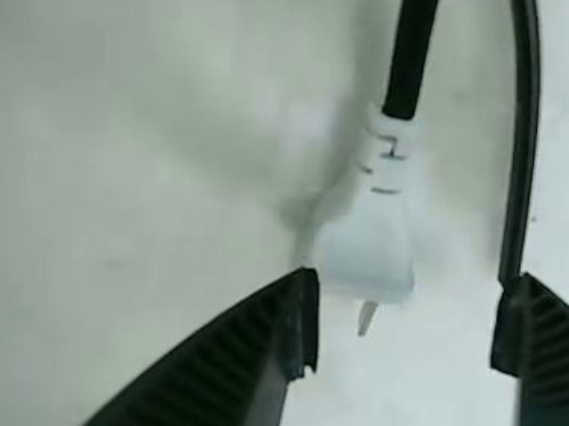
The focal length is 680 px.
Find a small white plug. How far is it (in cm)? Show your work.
Position in the image: (359, 240)
Opposite edges: (312, 219), (406, 219)
Span in the image = 406 - 312 = 94 px
Physical span: about 1.9 cm
Distance from the camera = focal length * physical span / span in the image = 680 * 1.9 / 94 = 13.7 cm
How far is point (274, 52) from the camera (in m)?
0.117
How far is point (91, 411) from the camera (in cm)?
18.3
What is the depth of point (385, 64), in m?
0.117
